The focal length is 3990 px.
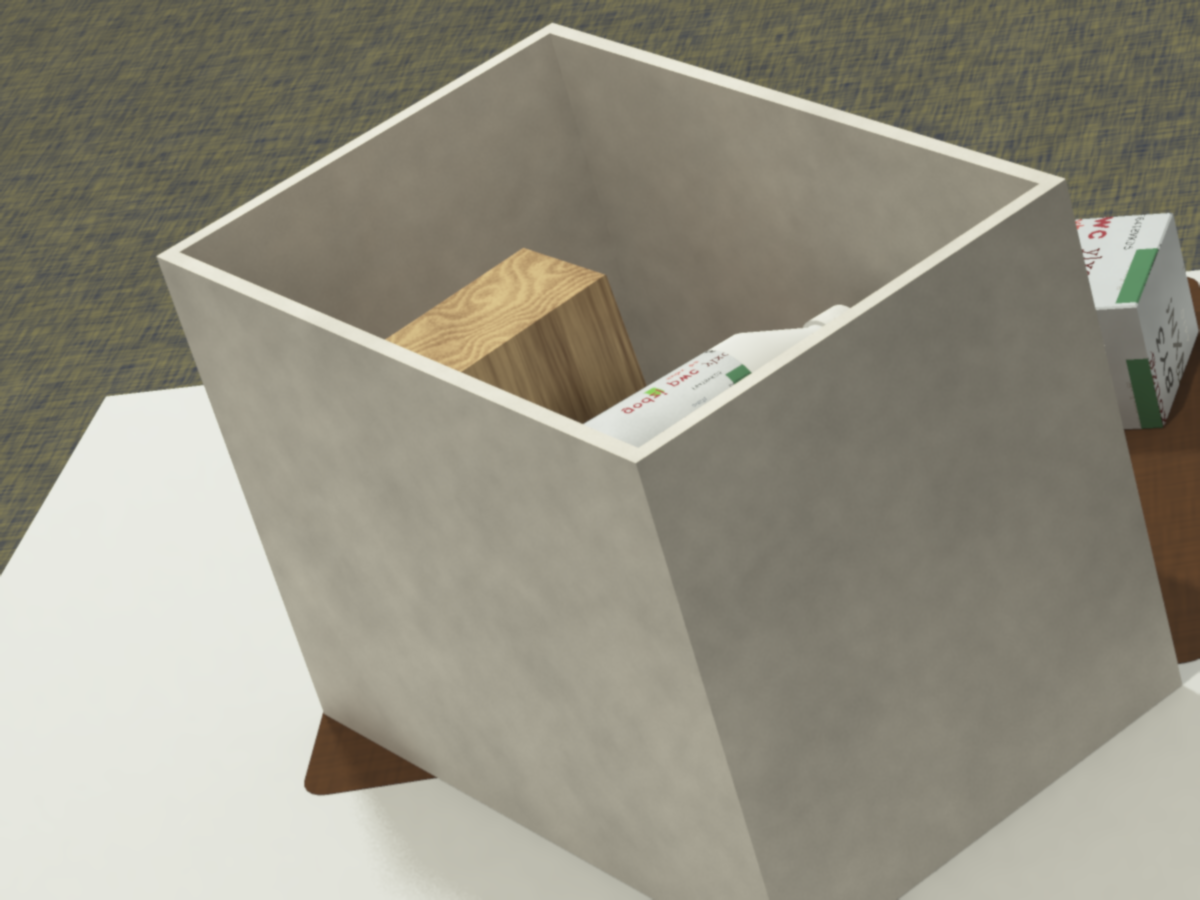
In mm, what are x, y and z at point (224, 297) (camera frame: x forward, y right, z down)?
(1497, -141, -57)

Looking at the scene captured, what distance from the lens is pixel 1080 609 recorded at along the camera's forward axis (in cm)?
145.3

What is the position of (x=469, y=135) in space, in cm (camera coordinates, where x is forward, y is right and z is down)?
(159.6, -5.2, -12.6)

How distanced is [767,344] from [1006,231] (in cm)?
12.5

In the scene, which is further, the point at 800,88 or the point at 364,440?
the point at 800,88

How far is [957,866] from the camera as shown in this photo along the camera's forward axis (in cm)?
144.2

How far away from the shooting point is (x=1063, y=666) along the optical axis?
4.775 feet

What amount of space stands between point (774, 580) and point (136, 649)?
0.45 meters

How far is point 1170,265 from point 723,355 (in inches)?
11.30

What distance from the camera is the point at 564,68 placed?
161.3cm

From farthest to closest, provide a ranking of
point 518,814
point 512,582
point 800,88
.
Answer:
point 800,88
point 518,814
point 512,582

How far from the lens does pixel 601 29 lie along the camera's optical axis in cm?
361.7

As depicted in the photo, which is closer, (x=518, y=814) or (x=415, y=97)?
(x=518, y=814)

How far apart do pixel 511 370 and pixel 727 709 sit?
17.4cm

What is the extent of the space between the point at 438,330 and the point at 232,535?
1.077 ft

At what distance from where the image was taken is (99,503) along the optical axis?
1.84 metres

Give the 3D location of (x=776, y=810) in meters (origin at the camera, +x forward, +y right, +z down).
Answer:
(1.385, 0.061, 0.125)

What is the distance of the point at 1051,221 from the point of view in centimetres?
139.1

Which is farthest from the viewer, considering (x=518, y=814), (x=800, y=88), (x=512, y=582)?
(x=800, y=88)

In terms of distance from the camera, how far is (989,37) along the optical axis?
11.138 ft

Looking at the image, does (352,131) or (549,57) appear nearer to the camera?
(549,57)

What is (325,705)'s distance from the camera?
1631 millimetres

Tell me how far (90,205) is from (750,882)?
2275mm
